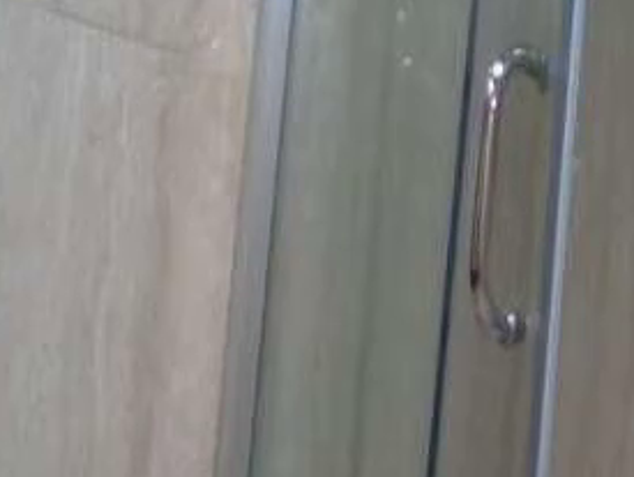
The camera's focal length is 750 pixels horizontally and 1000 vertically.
### which one closer to camera, the spot at [487, 418] or the spot at [24, 314]?
The spot at [487, 418]

### Locate the shower door handle with one point.
[485, 194]

